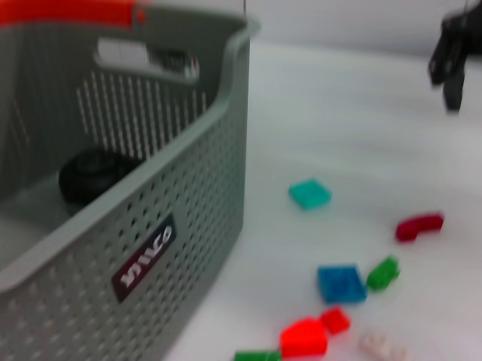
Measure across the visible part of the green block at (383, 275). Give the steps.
Actual span ≈ 1.6 cm
Edges: (376, 267), (390, 282)
Apparent span = √((390 − 376)² + (282 − 267)²) = 21 px
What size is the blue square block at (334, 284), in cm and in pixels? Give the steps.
Actual span ≈ 3.4 cm
Edges: (319, 285), (363, 283)
Apparent span = √((363 − 319)² + (285 − 283)²) = 44 px
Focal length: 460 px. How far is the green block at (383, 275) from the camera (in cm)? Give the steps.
Depth = focal length × actual span / apparent span = 460 × 1.6 / 21 = 35.0 cm
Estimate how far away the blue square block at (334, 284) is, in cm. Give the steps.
Depth = focal length × actual span / apparent span = 460 × 3.4 / 44 = 35.5 cm
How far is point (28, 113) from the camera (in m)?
0.452
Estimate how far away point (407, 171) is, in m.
0.509
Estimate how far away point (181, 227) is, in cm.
28.8
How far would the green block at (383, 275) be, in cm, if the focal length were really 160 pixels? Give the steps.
Depth = focal length × actual span / apparent span = 160 × 1.6 / 21 = 12.2 cm
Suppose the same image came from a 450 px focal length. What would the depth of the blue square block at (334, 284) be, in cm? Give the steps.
Depth = focal length × actual span / apparent span = 450 × 3.4 / 44 = 34.8 cm
